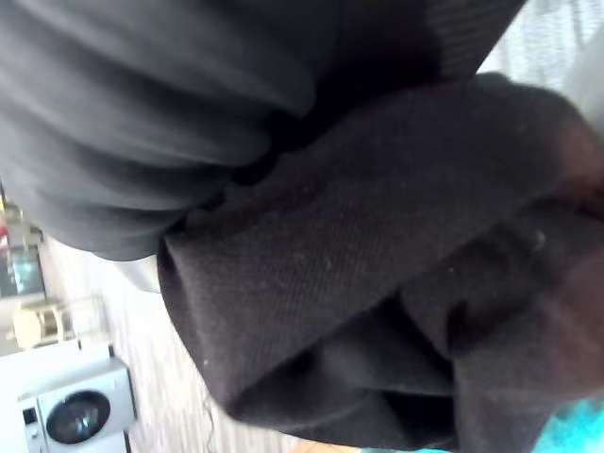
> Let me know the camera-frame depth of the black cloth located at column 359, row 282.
About 2.2 in.
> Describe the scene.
A dark, folded piece of fabric fills much of the view, next to a black ribbed part at the upper left. Behind them is a pale, wood-look floor, with a white front-loading machine at the lower left. A bit of bright turquoise shows at the lower right.
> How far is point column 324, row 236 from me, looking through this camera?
About 2.3 in.
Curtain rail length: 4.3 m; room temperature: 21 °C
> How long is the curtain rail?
The curtain rail is 4.3 m long.
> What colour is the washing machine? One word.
White
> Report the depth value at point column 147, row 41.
About 1.4 in.
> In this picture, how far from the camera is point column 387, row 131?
About 2.1 in.
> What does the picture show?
A close-up of dark fabric beside a black ribbed object, with a pale floor and a white front-loading machine in the background.
